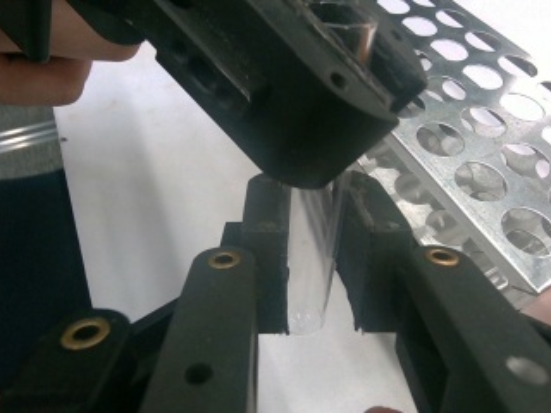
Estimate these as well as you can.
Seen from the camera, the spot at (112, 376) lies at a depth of 5.3 cm.
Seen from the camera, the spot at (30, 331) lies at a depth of 20.9 cm.
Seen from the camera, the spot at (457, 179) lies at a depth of 13.4 cm.
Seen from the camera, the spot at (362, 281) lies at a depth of 8.1 cm.
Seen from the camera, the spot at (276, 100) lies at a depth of 6.2 cm.
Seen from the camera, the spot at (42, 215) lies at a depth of 25.5 cm.
